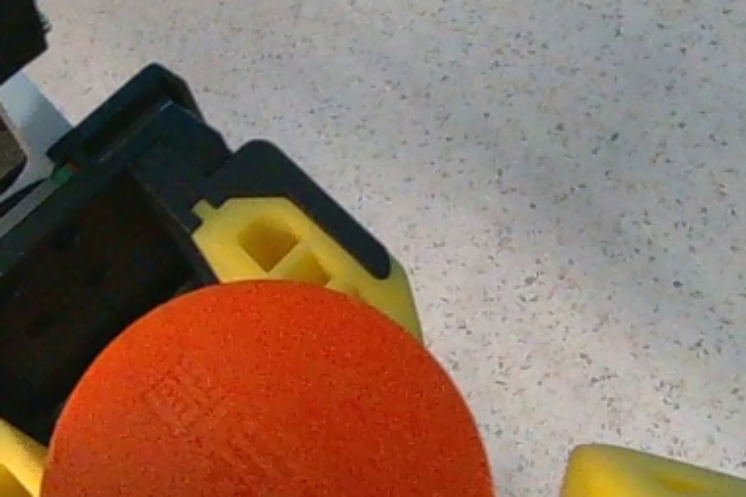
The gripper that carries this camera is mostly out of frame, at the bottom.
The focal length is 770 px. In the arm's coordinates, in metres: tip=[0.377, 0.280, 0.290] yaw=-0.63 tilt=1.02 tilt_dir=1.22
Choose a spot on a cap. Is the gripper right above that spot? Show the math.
Cap: at (269, 478)
Going straight down, the gripper lands at: (272, 486)
Gap right in the picture ≈ 0.004 m
Gap up in the picture ≈ -0.001 m
Picture right, in the arm's axes = (cos(yaw), sin(yaw)) = (cos(-0.63), sin(-0.63)) = (0.808, -0.589)
Picture up, in the arm's axes = (-sin(yaw), cos(yaw)) = (0.589, 0.808)
Move = gap right × picture right + gap up × picture up = 0.004 × (0.808, -0.589) + (-0.001) × (0.589, 0.808) = (0.003, -0.003) m
New position = tip + move = (0.377, 0.280) + (0.003, -0.003) = (0.380, 0.277) m
Distance to move = √(0.003² + (-0.003)²) = 0.004 m
Lined up (within 0.02 m)? 0.004 < 0.02, so yes
